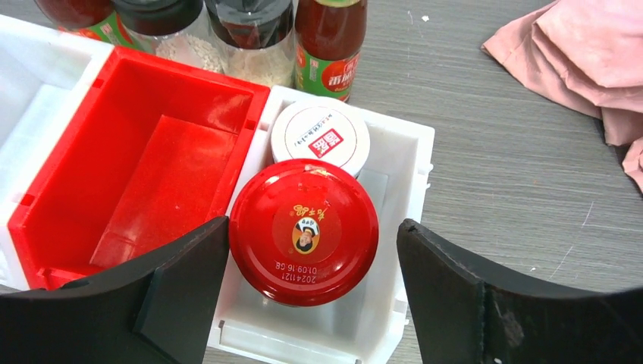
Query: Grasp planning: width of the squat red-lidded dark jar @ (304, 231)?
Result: 64 mm
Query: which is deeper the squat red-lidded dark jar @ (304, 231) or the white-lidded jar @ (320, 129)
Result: the white-lidded jar
